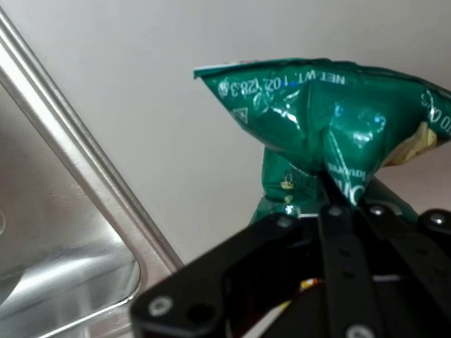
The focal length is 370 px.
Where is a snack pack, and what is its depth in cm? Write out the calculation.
Position in the image: (344, 118)
Edges: (340, 61), (353, 204)
Size in the image = sqrt((353 - 340)**2 + (204 - 61)**2) = 144 px
Real size ~ 5.3 cm
Distance from the camera = focal length * real size / size in the image = 370 * 5.3 / 144 = 13.6 cm
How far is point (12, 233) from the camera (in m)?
0.445
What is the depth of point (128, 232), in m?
0.332
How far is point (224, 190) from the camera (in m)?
0.329
